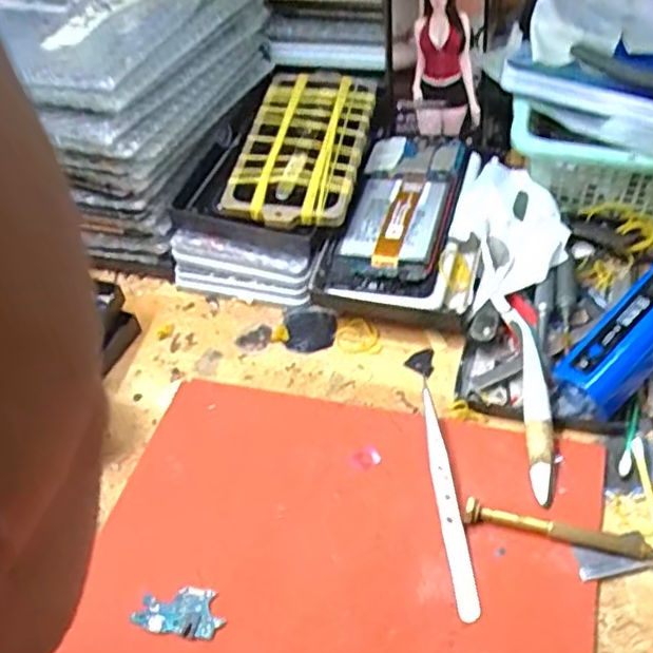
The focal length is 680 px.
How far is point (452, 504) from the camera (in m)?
0.351
